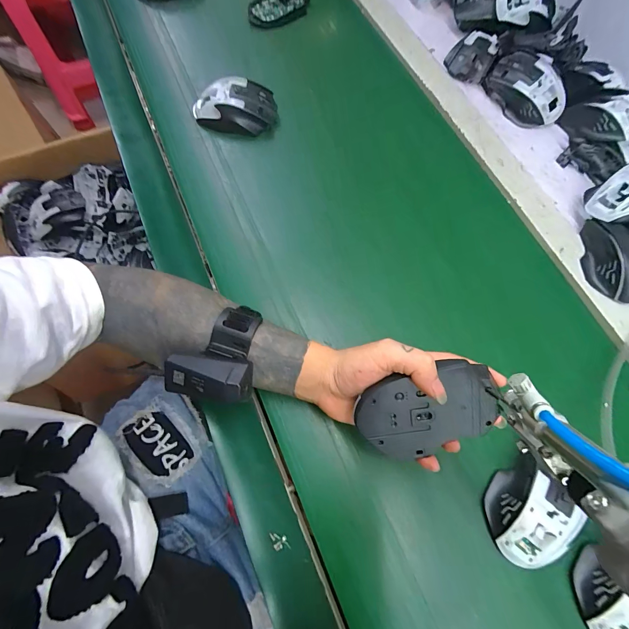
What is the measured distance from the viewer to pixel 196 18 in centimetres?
55.6

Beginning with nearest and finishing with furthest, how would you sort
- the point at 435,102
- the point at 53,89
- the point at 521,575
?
the point at 521,575, the point at 435,102, the point at 53,89

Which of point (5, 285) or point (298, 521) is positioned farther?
point (298, 521)

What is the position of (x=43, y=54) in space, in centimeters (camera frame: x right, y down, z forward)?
(-100.1, -96.0, 117.6)

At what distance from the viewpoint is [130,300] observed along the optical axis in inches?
11.04

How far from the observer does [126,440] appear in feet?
1.372

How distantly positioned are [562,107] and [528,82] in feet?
0.226

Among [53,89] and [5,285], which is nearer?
[5,285]

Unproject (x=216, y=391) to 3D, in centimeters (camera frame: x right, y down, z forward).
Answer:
(-7.6, 6.0, 24.6)

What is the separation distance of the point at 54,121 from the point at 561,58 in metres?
1.918

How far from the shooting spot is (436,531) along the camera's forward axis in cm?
30.3

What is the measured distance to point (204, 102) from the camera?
451 mm

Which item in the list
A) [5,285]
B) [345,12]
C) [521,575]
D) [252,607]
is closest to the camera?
[5,285]

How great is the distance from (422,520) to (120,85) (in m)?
0.703

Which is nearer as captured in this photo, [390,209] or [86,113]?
[390,209]

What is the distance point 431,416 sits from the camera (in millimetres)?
256

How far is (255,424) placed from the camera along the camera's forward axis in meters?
0.317

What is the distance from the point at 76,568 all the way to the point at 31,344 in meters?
0.167

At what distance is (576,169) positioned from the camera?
0.459m

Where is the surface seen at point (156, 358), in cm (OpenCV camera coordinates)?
(-14.4, 4.0, 29.0)

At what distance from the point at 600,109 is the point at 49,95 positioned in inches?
77.67

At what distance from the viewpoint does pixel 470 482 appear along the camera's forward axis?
32.0 centimetres

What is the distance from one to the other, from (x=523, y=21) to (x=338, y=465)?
2.326 ft
